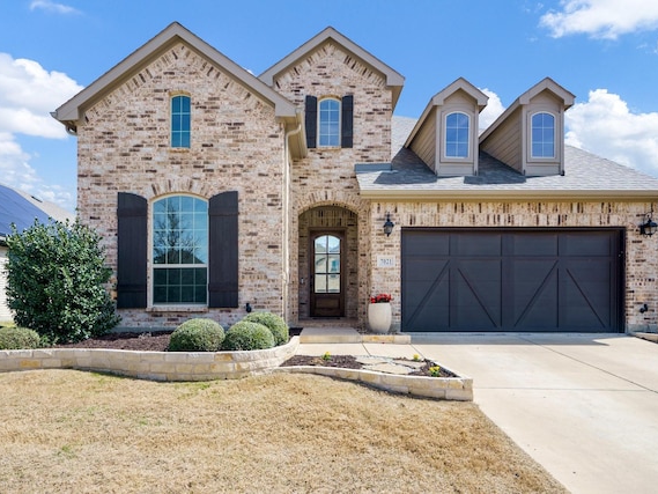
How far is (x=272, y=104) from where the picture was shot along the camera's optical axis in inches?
330

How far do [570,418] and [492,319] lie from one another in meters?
5.16

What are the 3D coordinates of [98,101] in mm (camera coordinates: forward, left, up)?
(8406, 4876, 3084)

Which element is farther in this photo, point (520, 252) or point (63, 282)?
point (520, 252)

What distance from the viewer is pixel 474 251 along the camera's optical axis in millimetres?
9538

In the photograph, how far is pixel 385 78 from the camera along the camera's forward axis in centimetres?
1059

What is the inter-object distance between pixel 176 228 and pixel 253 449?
5.88 m

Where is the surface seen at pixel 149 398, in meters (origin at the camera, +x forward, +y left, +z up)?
(4.86, 2.19, -1.85)

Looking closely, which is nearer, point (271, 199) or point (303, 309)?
point (271, 199)

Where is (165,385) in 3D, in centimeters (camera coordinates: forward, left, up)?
(540, 221, -188)

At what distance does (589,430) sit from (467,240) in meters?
5.80

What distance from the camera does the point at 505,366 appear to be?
261 inches

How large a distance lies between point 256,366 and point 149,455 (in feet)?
7.59

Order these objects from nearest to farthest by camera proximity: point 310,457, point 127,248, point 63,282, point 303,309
point 310,457
point 63,282
point 127,248
point 303,309

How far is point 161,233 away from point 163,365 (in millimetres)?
3553

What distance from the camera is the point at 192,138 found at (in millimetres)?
8398

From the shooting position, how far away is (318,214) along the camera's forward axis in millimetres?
11465

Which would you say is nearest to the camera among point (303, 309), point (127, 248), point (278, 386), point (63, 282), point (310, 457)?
point (310, 457)

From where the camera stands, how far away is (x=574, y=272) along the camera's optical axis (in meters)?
9.58

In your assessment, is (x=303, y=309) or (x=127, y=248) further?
(x=303, y=309)

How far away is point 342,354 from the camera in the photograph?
6.96 metres

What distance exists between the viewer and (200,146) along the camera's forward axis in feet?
27.6

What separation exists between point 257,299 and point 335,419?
4540 millimetres
